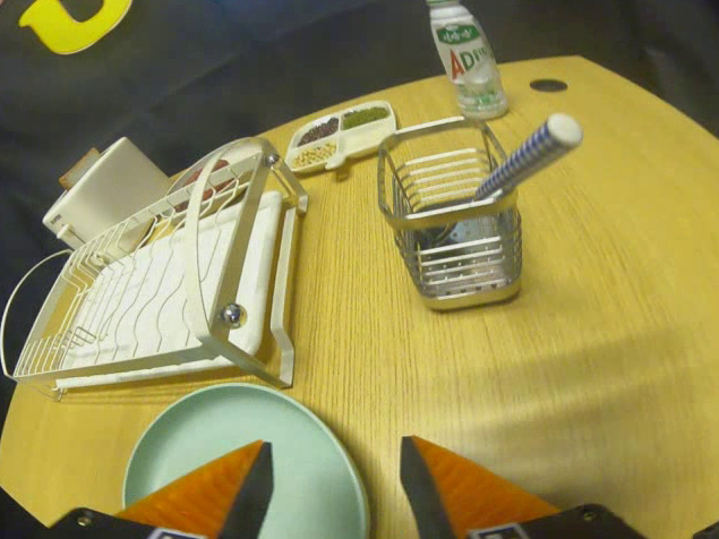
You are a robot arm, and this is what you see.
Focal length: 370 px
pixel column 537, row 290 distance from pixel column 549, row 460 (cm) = 12.4
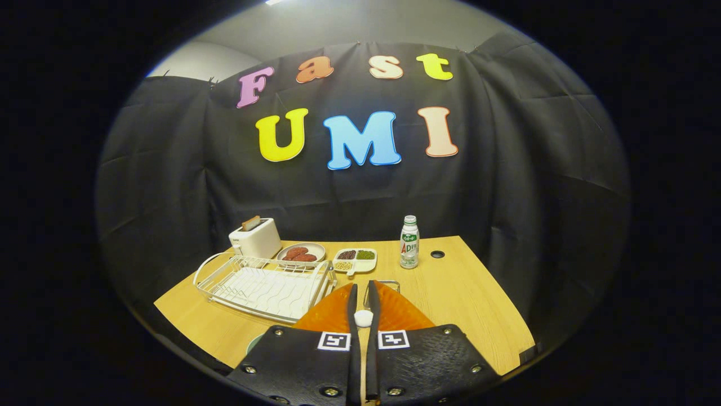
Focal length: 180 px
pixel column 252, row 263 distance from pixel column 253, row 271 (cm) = 4.1
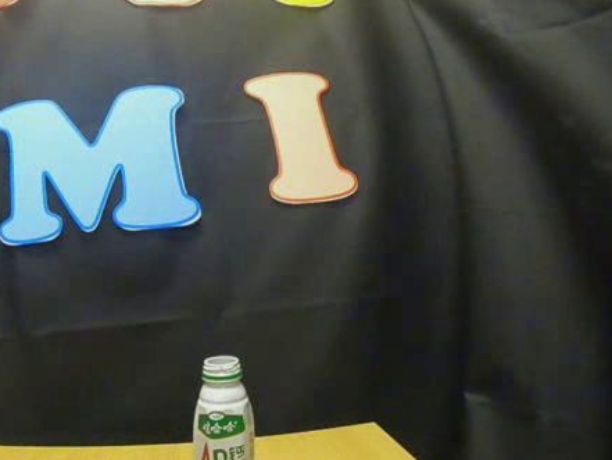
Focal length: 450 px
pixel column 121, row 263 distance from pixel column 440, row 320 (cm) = 59.3
